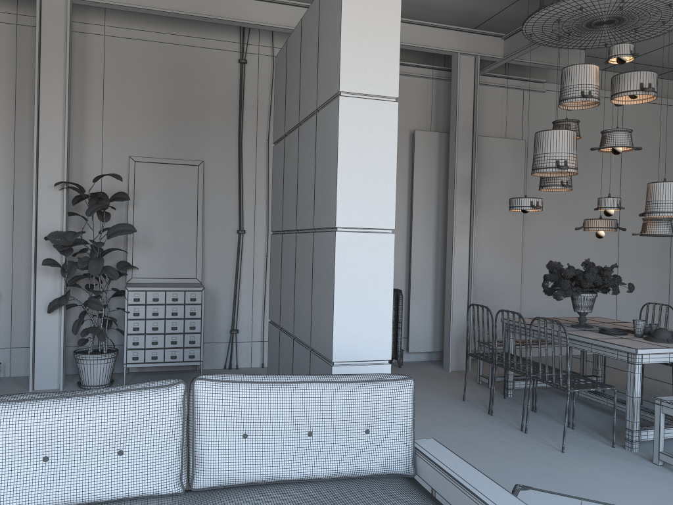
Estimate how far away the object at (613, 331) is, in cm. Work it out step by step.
Edges: (599, 330), (627, 332)
True size ≈ 24.9 cm
Size in the image = √((627 - 599)² + (332 - 330)²) = 28 px
Focal length ≈ 580 px
Distance = focal length · true size / size in the image = 580 · 24.9 / 28 = 515.8 cm
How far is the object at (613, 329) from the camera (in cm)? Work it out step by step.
Edges: (599, 328), (628, 331)
True size ≈ 26.8 cm
Size in the image = √((628 - 599)² + (331 - 328)²) = 29 px
Distance = focal length · true size / size in the image = 580 · 26.8 / 29 = 536.0 cm
